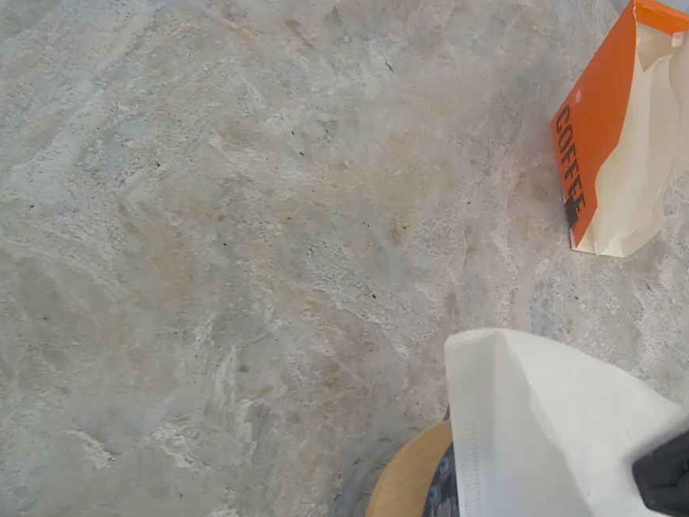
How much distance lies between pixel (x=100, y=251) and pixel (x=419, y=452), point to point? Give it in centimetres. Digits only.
22.3
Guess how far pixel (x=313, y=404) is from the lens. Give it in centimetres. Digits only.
32.9
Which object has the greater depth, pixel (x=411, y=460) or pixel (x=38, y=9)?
pixel (x=38, y=9)
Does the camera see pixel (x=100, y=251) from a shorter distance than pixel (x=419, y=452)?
No
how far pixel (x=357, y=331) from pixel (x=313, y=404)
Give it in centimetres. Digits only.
5.2
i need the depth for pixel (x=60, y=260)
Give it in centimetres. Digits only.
33.7
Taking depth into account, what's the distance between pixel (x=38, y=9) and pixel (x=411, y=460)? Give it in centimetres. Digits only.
36.9
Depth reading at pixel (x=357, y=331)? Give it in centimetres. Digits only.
35.2
